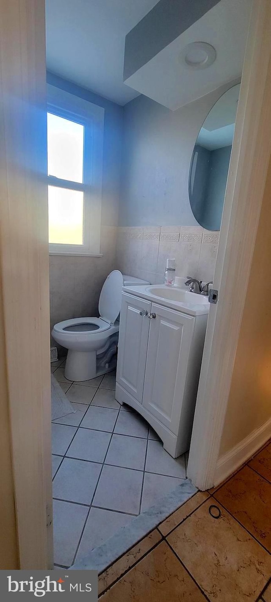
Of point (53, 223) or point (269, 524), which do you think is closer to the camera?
point (269, 524)

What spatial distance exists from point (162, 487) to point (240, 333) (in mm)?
805

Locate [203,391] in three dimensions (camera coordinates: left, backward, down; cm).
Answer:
(-30, -105, 39)

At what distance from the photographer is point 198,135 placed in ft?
5.07

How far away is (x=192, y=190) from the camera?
5.33 feet

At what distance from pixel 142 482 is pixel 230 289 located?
989 millimetres

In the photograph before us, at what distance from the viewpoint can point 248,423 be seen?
1.29m

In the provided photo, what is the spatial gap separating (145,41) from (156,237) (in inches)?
42.7

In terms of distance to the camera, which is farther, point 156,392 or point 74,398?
point 74,398

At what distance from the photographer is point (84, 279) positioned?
7.45 ft

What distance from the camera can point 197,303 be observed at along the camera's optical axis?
4.76 ft

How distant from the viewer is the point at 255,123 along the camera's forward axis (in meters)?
0.79

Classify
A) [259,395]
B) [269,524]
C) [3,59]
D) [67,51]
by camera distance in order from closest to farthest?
[3,59]
[269,524]
[259,395]
[67,51]

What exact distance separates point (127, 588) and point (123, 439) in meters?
0.63

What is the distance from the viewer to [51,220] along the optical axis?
2.07 m

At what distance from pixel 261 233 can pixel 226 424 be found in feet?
2.81

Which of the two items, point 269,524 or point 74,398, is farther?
point 74,398

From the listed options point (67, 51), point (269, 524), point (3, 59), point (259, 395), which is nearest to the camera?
point (3, 59)

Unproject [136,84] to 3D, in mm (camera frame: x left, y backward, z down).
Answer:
(-9, -1501, -1330)

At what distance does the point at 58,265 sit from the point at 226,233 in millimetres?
1568

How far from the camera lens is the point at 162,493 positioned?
110 cm

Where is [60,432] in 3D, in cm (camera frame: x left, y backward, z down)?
(44, -142, 77)

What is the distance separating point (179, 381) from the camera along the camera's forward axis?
3.91 feet
